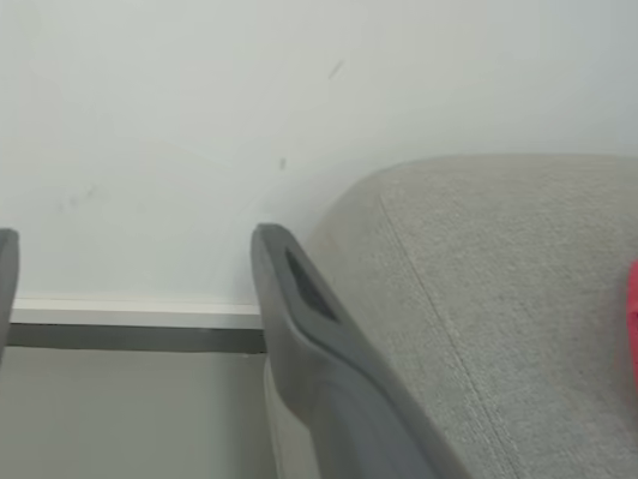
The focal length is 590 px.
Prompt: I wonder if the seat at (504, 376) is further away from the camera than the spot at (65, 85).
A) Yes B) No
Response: B

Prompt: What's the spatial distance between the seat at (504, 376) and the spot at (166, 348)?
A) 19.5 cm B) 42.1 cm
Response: B

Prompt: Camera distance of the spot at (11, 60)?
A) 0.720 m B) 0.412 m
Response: B

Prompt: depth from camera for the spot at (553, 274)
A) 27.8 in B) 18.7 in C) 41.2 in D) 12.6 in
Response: D

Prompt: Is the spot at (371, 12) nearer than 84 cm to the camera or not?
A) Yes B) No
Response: A

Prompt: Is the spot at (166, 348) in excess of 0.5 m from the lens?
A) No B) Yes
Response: B

